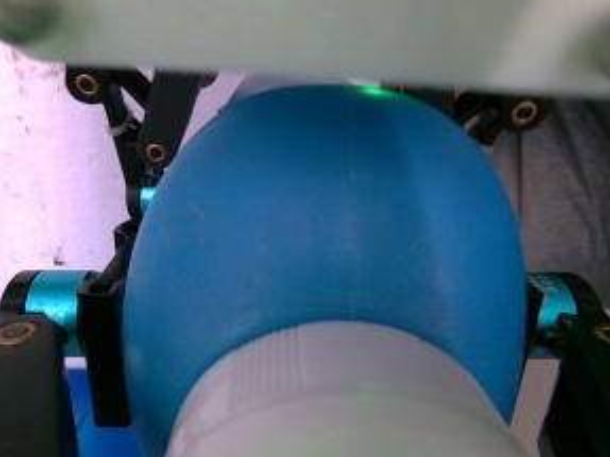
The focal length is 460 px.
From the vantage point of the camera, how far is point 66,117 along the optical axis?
27.4 cm

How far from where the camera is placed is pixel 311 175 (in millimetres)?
73

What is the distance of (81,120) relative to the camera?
0.275 meters

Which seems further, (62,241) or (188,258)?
(62,241)

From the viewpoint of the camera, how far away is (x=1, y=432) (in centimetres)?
5.5

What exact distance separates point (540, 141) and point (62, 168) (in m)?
0.359

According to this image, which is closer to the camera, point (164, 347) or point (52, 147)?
point (164, 347)

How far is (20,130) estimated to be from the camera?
0.272 metres

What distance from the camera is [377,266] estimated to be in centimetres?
7.2

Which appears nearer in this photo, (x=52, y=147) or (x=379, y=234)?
(x=379, y=234)

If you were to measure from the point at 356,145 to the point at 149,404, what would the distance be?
0.055m

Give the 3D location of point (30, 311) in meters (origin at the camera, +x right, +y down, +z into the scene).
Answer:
(-0.056, 0.017, 0.088)

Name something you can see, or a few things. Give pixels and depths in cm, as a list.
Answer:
- pale ribbed collar (347,419): 5.0 cm

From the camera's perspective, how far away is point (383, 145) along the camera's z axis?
7.5 centimetres

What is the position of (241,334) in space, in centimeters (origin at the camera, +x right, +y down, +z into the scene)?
(-1.0, 1.6, 6.8)

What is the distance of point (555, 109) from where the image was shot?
388 millimetres
